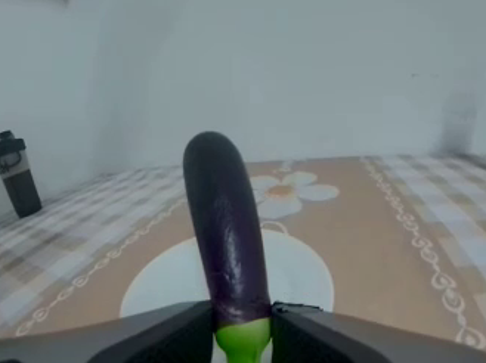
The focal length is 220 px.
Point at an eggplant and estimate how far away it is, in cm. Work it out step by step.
Location: (225, 216)
Edges: (203, 266), (263, 255)
Apparent size = √((263 - 203)² + (266 - 255)²) = 61 px
Physical size ≈ 3.0 cm
Distance = focal length · physical size / apparent size = 220 · 3.0 / 61 = 10.8 cm
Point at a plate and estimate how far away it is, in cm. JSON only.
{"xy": [155, 279], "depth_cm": 18.2}
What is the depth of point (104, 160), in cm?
73.1
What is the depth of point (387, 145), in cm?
45.3
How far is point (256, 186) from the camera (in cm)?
39.0
